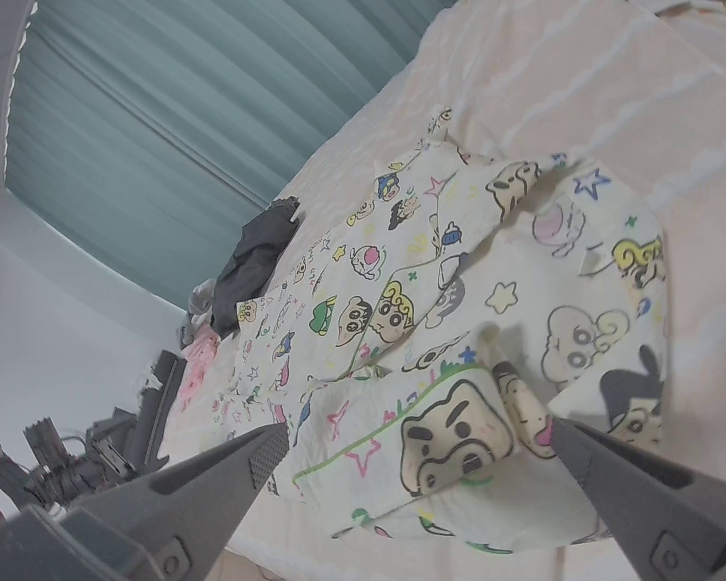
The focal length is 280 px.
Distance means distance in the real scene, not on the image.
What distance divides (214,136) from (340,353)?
71.21 inches

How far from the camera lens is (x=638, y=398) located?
0.214ft

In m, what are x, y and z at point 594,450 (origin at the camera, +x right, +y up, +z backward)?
(0.060, -0.044, -0.052)

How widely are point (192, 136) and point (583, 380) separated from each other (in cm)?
203.8

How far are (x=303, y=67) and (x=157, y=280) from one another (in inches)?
84.85

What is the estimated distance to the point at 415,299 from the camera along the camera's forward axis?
20.7cm

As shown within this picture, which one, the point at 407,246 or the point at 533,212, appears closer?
the point at 533,212

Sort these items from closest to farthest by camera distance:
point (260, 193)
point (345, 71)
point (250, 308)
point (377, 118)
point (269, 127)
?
point (250, 308)
point (377, 118)
point (345, 71)
point (269, 127)
point (260, 193)

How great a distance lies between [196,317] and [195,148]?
4.219 feet

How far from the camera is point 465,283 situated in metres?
0.180

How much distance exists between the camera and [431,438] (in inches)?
4.10

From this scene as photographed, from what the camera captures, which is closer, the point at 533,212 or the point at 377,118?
the point at 533,212

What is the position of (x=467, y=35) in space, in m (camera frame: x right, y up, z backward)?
(0.125, 0.344, -0.276)

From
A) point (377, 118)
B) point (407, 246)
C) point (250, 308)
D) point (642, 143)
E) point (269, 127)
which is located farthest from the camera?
point (269, 127)

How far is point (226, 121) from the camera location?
1.429 m

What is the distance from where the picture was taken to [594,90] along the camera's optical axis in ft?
0.487

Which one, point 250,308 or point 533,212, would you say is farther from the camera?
point 250,308

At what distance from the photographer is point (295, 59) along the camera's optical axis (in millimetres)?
1195

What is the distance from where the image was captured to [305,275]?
43.0cm

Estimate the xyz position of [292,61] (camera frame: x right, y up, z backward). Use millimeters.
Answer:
(-411, 1166, -1202)

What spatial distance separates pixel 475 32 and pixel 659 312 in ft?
1.276

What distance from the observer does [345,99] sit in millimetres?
1350

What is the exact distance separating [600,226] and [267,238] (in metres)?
0.637
